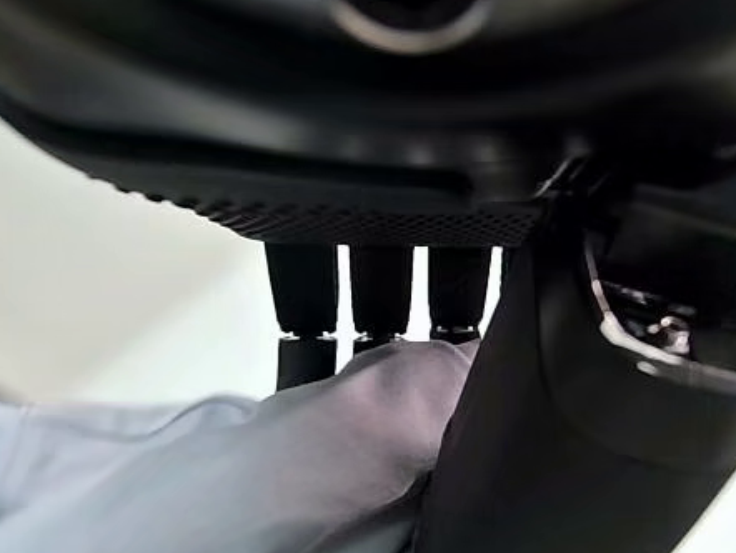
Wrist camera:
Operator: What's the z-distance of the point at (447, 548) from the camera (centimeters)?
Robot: 8 cm, roughly.
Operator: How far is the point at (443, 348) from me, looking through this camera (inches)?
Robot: Looks like 5 in.
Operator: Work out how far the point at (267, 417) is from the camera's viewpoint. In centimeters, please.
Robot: Roughly 11 cm.
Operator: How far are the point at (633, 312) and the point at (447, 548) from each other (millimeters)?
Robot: I get 51 mm.
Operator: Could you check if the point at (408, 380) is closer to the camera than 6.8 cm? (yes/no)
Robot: no
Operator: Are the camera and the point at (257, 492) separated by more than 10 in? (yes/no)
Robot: no
